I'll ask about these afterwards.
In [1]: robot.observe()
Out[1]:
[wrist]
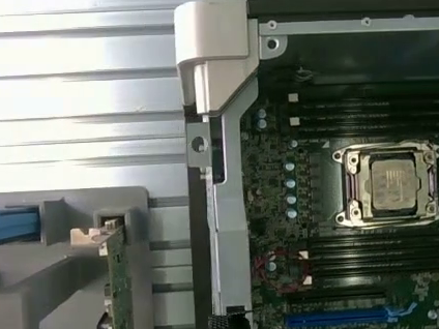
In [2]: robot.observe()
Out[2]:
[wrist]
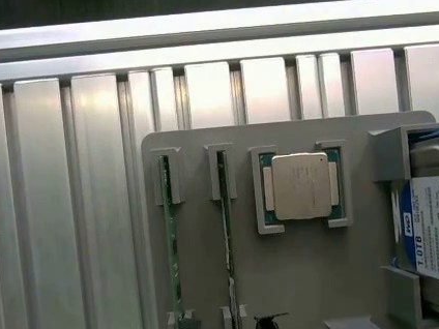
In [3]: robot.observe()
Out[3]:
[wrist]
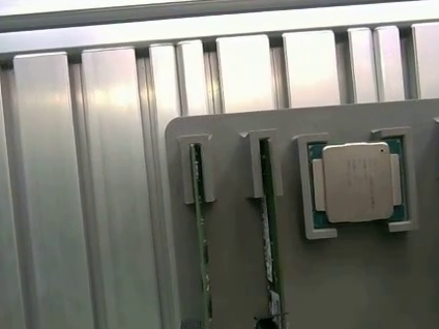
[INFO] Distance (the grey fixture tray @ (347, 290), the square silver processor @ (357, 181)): 6.4 cm
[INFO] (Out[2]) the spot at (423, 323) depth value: 24.4 cm
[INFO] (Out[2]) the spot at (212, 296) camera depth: 27.2 cm
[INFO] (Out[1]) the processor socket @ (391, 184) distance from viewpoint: 36.1 cm
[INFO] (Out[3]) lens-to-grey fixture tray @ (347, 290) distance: 23.3 cm
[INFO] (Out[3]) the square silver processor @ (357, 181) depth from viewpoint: 22.5 cm
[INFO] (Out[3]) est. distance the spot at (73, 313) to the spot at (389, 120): 21.8 cm
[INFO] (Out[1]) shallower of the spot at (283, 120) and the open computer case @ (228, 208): the open computer case @ (228, 208)
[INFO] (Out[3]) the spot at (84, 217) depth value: 23.7 cm
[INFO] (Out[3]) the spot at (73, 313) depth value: 23.1 cm
